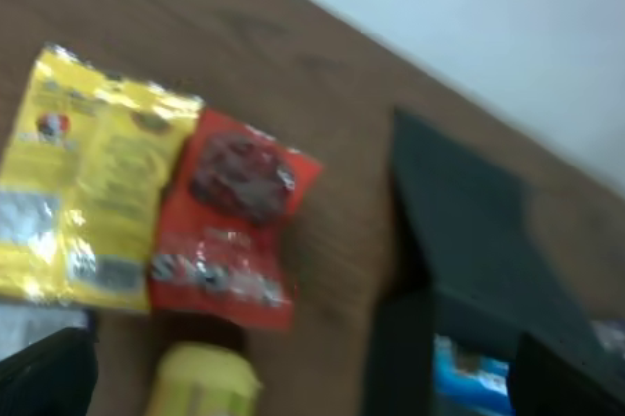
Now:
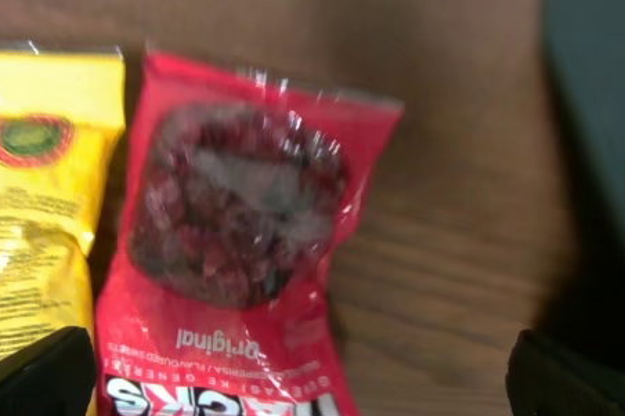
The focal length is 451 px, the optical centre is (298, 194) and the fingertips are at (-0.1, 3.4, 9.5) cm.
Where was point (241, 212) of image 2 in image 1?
[247, 185]
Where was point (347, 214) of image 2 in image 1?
[293, 205]
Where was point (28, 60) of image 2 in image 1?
[151, 89]
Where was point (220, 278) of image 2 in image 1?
[233, 208]
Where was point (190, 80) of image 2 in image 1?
[224, 124]
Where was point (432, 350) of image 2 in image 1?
[320, 298]
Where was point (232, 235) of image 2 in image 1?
[242, 193]
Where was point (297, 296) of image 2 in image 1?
[266, 234]
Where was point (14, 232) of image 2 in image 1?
[141, 158]
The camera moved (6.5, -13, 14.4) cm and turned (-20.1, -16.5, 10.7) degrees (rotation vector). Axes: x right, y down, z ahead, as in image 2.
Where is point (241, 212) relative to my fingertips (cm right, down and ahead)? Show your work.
In image 1: (247, 185)
Lens distortion: small
Without the rotation = (247, 185) rotated by (20.1, 16.5, -10.7) degrees = (363, 16)
Disparity in y = 16 - 212 = -196 px
Pixels from centre = 16 - 194 = -178 px
Depth = (focal length * move down - pixels from centre * move ahead) / disparity = (451 * (-13) - (-178) * 14.4) / (-196) = (-5863 - (-2563.2)) / (-196) = -3299.8 / (-196) = 16.8 cm
Right of the camera = (x - centre x) * depth / focal length = (241 - 298) * 16.8 / 451 = -2.1 cm
Down from the camera = (y - centre y) * depth / focal length = (212 - 194) * 16.8 / 451 = 0.7 cm
Offset = (right, down, depth) - fingertips = (-2.1, 0.7, 16.8) - (-0.1, 3.4, 9.5) = (-2.0, -2.7, 7.3) cm
Is that point where the fingertips would close? no
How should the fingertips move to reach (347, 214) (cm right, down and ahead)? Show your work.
In image 1: (293, 205)
Lens distortion: small
Without the rotation = (293, 205) rotated by (20.1, 16.5, -10.7) degrees = (417, 26)
Disparity in y = 26 - 214 = -188 px
Pixels from centre = 26 - 194 = -168 px
Depth = (focal length * move down - pixels from centre * move ahead) / disparity = (451 * (-13) - (-168) * 14.4) / (-188) = (-5863 - (-2419.2)) / (-188) = -3443.8 / (-188) = 18.3 cm
Right of the camera = (x - centre x) * depth / focal length = (347 - 298) * 18.3 / 451 = 2.0 cm
Down from the camera = (y - centre y) * depth / focal length = (214 - 194) * 18.3 / 451 = 0.8 cm
Offset = (right, down, depth) - fingertips = (2.0, 0.8, 18.3) - (-0.1, 3.4, 9.5) = (2.1, -2.6, 8.8) cm
Is that point where the fingertips would close? no
